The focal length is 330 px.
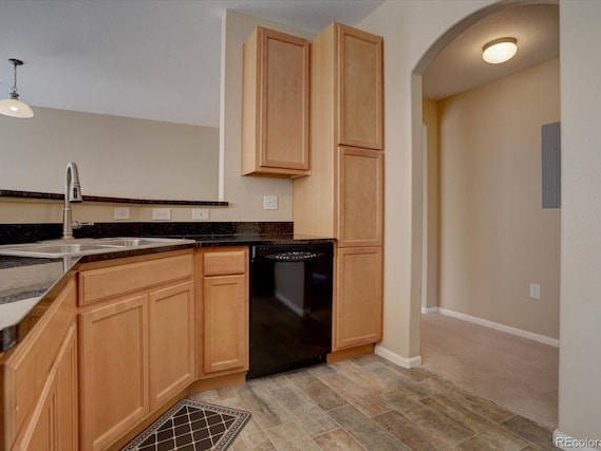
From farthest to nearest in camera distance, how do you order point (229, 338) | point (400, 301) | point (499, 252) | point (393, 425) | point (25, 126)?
point (25, 126) → point (499, 252) → point (400, 301) → point (229, 338) → point (393, 425)

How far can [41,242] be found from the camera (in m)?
1.65

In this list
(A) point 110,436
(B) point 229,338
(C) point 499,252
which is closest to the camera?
(A) point 110,436

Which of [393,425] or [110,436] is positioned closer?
[110,436]

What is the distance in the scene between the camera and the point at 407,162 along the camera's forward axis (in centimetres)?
231

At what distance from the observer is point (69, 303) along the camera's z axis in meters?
1.06

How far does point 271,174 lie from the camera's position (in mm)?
2557

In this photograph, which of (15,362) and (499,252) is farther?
(499,252)

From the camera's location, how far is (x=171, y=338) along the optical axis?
165 centimetres

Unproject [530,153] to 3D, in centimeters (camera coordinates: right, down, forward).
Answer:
(201, -63, 300)

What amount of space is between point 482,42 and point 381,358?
2541mm

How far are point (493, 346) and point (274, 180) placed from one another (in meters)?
2.23

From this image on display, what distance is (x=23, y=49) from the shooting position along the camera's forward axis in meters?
2.87

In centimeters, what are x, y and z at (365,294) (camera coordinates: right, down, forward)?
(47, 49, 241)

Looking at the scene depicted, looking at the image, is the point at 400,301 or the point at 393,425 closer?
the point at 393,425

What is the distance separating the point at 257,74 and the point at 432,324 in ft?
9.05

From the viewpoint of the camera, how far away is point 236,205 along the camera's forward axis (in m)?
2.54

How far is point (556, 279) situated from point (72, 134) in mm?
5794

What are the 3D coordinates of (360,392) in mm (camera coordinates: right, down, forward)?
(348, 974, 1951)

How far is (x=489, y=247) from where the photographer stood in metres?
3.32

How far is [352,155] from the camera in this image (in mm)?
2341

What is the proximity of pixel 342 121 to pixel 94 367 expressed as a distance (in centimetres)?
198

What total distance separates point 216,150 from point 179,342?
173 inches
